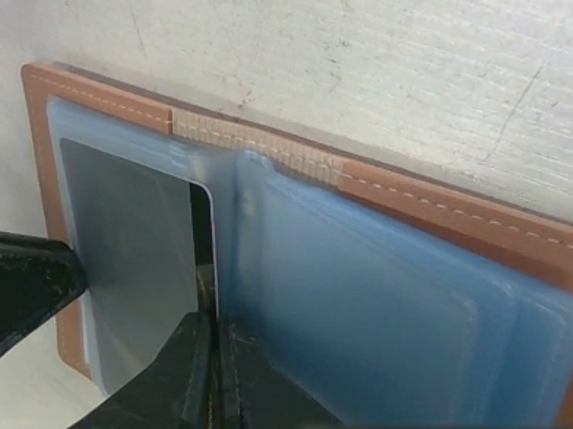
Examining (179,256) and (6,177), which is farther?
(6,177)

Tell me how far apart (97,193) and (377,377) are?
0.090 metres

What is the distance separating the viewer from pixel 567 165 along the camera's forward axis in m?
0.103

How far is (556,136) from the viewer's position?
103 millimetres

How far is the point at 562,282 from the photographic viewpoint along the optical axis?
0.106 metres

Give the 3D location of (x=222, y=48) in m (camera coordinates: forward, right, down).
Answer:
(0.138, -0.014, -0.035)

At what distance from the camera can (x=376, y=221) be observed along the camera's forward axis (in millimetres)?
121

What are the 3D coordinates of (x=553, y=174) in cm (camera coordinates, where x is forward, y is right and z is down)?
(10.5, 4.2, -0.6)

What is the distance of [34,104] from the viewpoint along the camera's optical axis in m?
0.179

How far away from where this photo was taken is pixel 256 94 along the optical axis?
13.6 centimetres

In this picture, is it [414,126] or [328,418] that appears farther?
[414,126]

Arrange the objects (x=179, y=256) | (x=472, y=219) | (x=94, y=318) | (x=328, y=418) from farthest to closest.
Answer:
(x=94, y=318)
(x=179, y=256)
(x=472, y=219)
(x=328, y=418)

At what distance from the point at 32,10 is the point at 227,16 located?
72 mm

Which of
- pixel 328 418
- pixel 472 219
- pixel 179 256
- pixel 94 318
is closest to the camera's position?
pixel 328 418

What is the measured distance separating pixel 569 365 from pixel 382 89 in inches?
2.23

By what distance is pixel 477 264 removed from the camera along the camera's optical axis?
0.112m

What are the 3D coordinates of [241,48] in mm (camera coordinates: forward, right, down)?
(135, -10, -35)

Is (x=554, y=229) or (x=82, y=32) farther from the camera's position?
(x=82, y=32)

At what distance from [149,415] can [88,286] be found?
4.37 inches

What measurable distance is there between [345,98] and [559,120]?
3.8cm

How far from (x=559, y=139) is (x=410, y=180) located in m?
0.025

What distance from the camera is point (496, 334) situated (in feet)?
0.363

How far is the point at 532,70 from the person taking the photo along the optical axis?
0.103m
